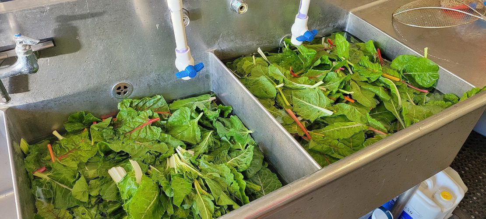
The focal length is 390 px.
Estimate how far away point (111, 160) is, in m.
1.032
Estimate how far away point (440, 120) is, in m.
0.948
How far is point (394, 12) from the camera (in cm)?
147.3
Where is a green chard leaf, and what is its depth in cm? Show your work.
Location: (341, 130)
Edge pixels: (312, 132), (367, 127)
Span in pixels = √((367 − 312)² + (132 − 127)²) = 55 px
Real span ≈ 15.0 cm
Depth = focal length × real span ÷ span in pixels = 390 × 15.0 ÷ 55 = 106.4 cm
